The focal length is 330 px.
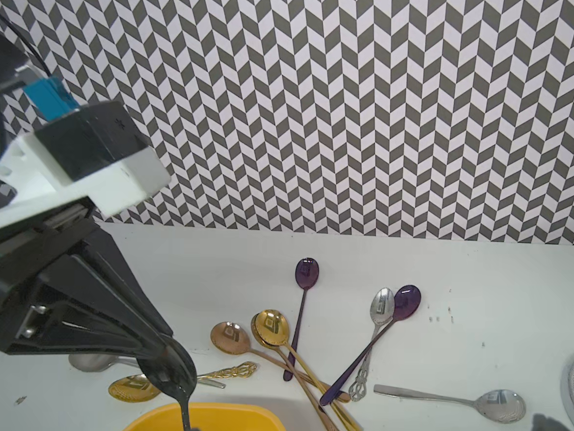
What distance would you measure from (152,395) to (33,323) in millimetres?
234

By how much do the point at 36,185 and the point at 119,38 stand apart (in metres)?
0.50

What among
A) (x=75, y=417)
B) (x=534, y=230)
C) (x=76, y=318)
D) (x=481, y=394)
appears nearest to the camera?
(x=76, y=318)

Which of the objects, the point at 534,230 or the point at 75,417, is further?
the point at 534,230

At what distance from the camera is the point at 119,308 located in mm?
223

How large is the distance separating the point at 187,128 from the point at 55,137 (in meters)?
0.48

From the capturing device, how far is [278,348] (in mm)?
438

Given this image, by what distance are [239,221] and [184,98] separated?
0.23 meters

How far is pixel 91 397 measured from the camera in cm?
41.8

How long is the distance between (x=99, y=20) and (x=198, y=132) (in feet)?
0.65

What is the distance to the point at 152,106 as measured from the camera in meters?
0.65

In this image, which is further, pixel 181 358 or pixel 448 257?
pixel 448 257

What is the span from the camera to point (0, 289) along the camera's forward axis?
0.19 m

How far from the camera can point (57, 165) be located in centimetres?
18.4

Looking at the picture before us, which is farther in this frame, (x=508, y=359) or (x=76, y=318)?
(x=508, y=359)

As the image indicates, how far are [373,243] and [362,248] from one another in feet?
0.09

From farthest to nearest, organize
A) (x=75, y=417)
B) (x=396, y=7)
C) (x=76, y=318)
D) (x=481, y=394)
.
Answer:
(x=396, y=7) → (x=75, y=417) → (x=481, y=394) → (x=76, y=318)

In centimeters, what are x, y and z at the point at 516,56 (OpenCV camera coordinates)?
(32.7, -21.1, 44.1)

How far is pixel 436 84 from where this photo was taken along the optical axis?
0.49 metres

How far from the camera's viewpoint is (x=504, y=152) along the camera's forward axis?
1.632ft

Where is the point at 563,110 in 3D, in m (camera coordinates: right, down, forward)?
(0.415, -0.148, 0.447)

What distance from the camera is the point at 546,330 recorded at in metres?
0.40

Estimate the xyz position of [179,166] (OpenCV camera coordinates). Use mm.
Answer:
(-196, -82, 689)
